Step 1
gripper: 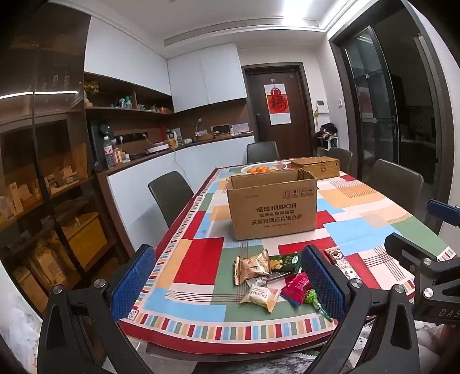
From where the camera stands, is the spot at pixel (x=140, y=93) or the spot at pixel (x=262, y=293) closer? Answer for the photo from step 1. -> The spot at pixel (x=262, y=293).
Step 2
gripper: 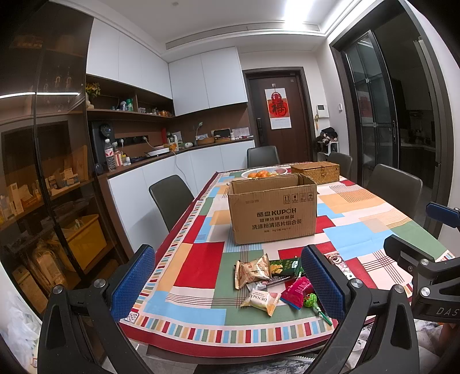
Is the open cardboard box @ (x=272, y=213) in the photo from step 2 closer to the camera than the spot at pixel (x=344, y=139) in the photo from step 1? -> Yes.
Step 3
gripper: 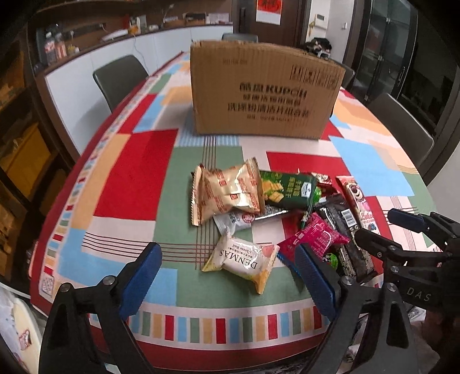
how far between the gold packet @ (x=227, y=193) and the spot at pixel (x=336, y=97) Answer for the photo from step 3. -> 0.239 m.
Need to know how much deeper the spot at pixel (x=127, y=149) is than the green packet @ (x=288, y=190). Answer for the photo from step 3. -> 0.076 m.
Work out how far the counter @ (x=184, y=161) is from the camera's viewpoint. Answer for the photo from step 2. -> 2.150 m.
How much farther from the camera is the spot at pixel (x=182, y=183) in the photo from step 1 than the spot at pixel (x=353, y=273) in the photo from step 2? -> 0.994 m.
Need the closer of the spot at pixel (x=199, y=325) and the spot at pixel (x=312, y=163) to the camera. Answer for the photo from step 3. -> The spot at pixel (x=199, y=325).
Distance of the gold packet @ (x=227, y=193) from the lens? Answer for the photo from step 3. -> 0.173 m.
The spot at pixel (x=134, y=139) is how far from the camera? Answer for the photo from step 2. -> 1.748 m.
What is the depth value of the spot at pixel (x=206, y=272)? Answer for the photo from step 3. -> 0.164 m.
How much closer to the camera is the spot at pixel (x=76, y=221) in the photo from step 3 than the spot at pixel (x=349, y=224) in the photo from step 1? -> 0.249 m.
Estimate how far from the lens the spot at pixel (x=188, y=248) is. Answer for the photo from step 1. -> 0.482 m.
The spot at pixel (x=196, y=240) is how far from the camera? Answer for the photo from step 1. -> 0.520 m.
